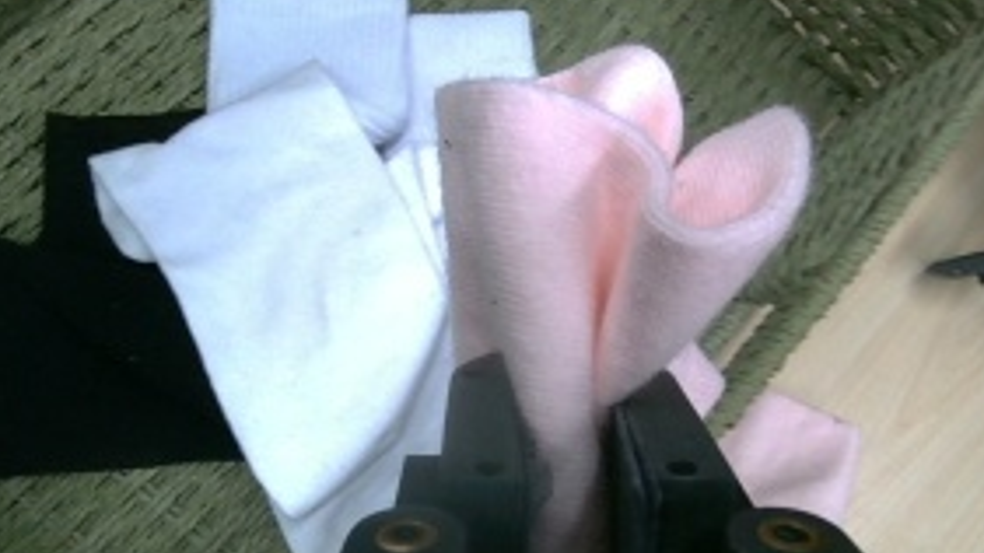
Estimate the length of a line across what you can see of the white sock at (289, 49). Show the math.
Actual size ≈ 6.9 cm
Endpoints: (210, 44), (406, 57)
Apparent size = sqrt((406 - 210)^2 + (57 - 44)^2) = 196 px
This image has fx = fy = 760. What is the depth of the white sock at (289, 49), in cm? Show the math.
Depth = focal length * actual size / apparent size = 760 * 6.9 / 196 = 26.8 cm
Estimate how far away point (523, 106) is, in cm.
7.9
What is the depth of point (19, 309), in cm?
23.6
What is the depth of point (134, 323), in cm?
24.0
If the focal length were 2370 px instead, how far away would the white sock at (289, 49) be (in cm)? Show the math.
Depth = focal length * actual size / apparent size = 2370 * 6.9 / 196 = 83.4 cm
